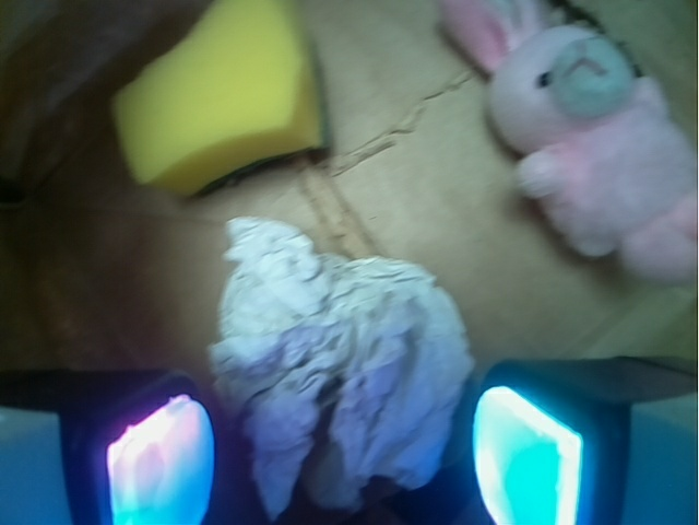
From the camera, how far is the surface at <485, 81> in centimetres? Use a full sentence.
Answer: The depth at the surface at <485, 81> is 11.7 cm.
From the camera, how far is the surface at <526, 247> in centimetres? Use a full sentence.
Answer: The depth at the surface at <526, 247> is 11.5 cm.
From the camera, how far is the surface at <55, 66> in centimetres? Use a full sentence.
Answer: The depth at the surface at <55, 66> is 10.5 cm.
